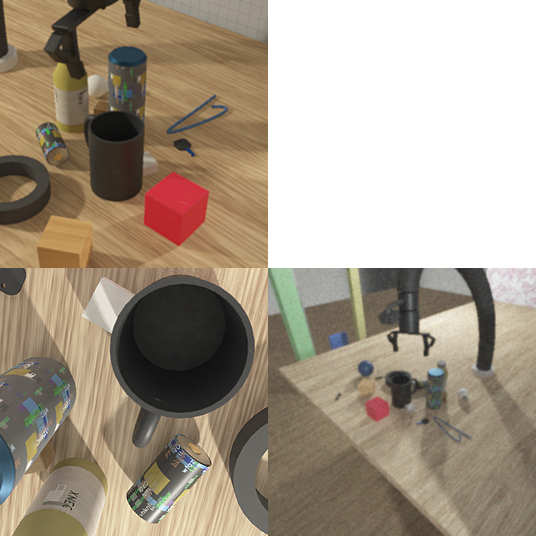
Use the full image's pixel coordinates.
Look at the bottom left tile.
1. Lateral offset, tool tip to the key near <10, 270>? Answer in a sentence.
Measured left/right from the fingertips, the key near <10, 270> sits 0.074 m to the left.
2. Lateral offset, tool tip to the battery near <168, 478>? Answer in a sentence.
Measured left/right from the fingertips, the battery near <168, 478> sits 0.038 m to the right.
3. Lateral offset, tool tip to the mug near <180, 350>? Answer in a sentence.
Measured left/right from the fingertips, the mug near <180, 350> sits 0.047 m to the right.
